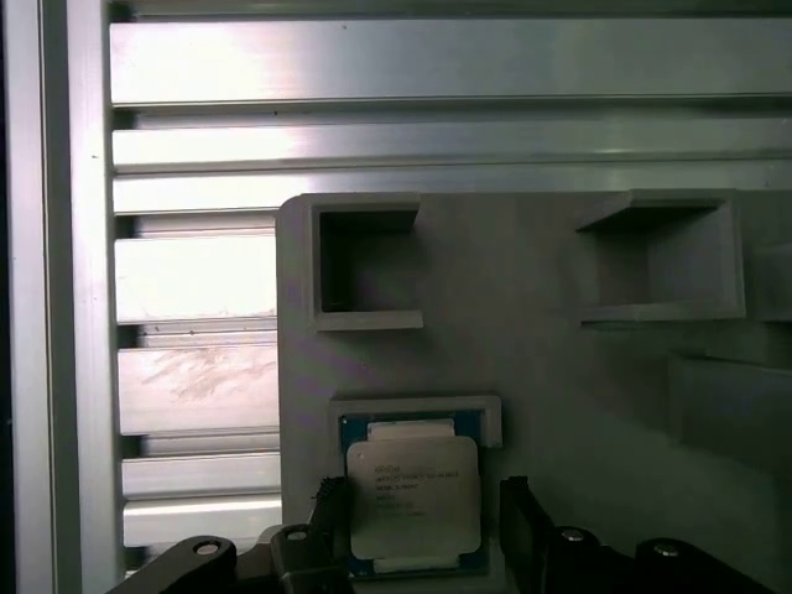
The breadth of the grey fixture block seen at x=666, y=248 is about 1.8 in.
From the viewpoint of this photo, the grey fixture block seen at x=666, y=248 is 6.6 in away.
